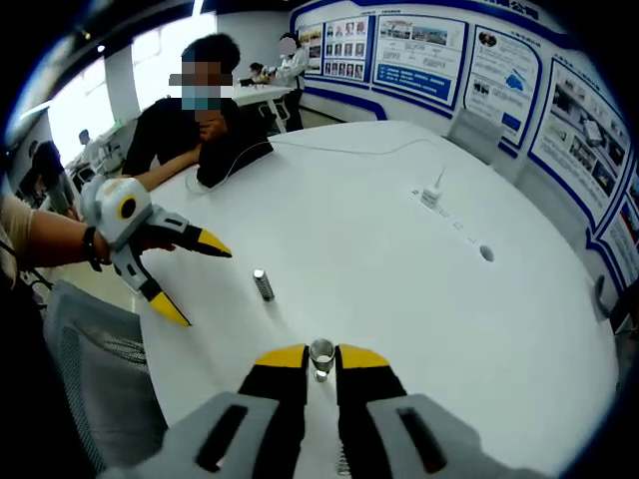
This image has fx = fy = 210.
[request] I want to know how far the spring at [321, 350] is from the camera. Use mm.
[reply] Approximately 119mm
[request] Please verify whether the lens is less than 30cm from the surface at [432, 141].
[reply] No
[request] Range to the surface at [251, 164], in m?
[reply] Approximately 0.501m
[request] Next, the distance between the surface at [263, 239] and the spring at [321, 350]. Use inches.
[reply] Approximately 9.6in
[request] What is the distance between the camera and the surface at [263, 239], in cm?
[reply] Approximately 33.0cm
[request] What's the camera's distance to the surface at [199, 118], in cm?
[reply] Approximately 49.2cm
